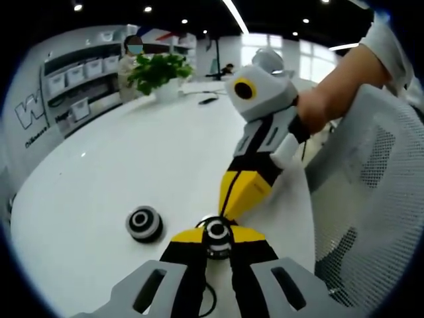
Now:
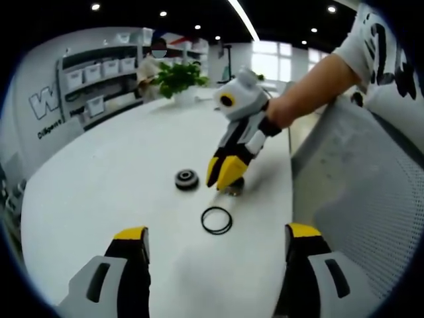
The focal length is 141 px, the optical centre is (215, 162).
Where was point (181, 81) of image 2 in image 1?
[161, 73]
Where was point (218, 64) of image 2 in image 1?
[206, 58]
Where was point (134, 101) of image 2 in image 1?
[119, 100]
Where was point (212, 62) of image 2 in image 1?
[200, 56]
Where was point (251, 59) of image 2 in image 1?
[240, 52]
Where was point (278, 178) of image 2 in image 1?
[292, 210]
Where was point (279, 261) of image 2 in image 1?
out of view
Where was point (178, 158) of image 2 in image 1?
[142, 178]
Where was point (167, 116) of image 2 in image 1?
[144, 116]
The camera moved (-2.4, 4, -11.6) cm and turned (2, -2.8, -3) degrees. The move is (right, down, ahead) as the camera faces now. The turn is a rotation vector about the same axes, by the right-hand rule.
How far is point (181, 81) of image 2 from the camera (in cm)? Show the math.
Same point in image 1: (161, 73)
Lens distortion: too large to triangulate
Estimated depth: about 71.2 cm
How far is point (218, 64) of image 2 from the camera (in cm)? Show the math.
Same point in image 1: (206, 58)
Lens distortion: too large to triangulate
Estimated depth: about 435.0 cm
